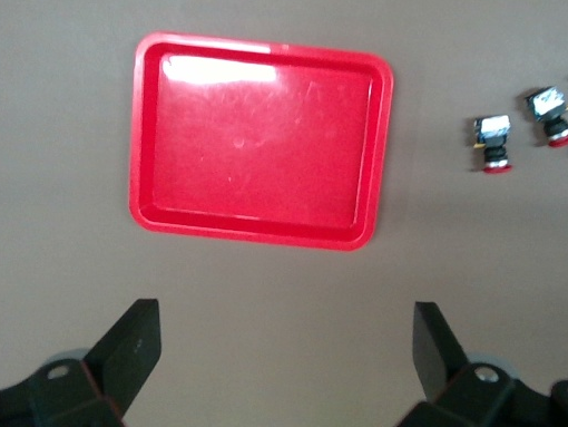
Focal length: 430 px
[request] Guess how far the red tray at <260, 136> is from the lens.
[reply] About 23.4 in from the camera.
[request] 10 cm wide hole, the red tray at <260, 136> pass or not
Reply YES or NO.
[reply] NO.
